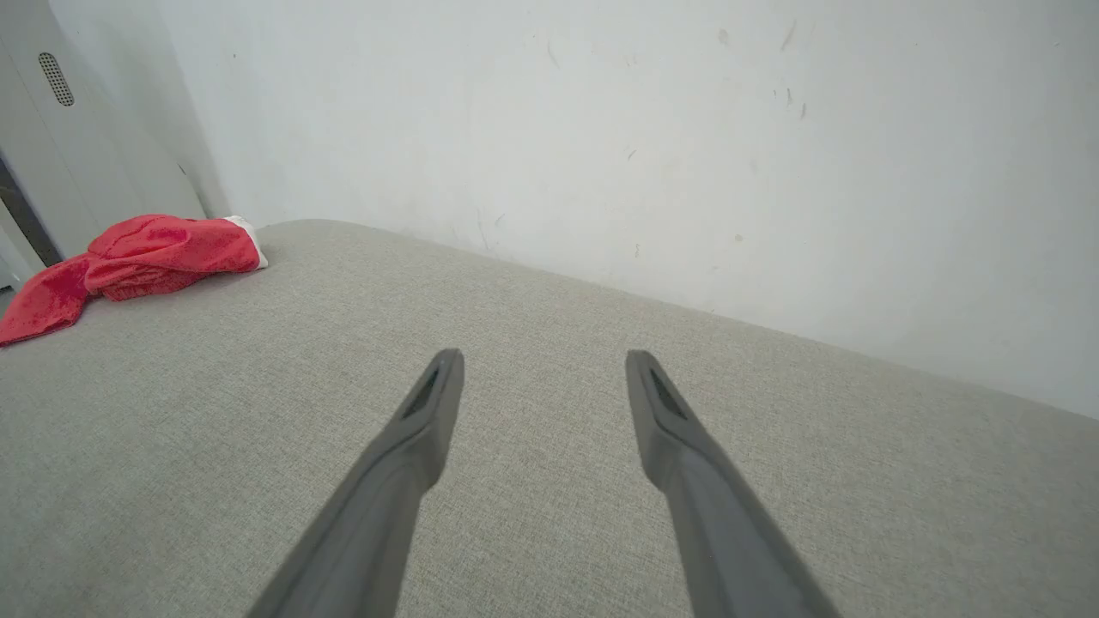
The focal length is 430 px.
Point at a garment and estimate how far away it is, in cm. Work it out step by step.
Pixel: (130, 262)
Opposite edges: (110, 226), (132, 298)
Size in the image = sqrt((132 - 110)^2 + (298 - 226)^2) = 75 px
Physical size: about 7.2 cm
Distance = focal length * physical size / size in the image = 430 * 7.2 / 75 = 41.3 cm
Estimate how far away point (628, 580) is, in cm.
20.7
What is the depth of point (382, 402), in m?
0.294
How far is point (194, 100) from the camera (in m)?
0.869
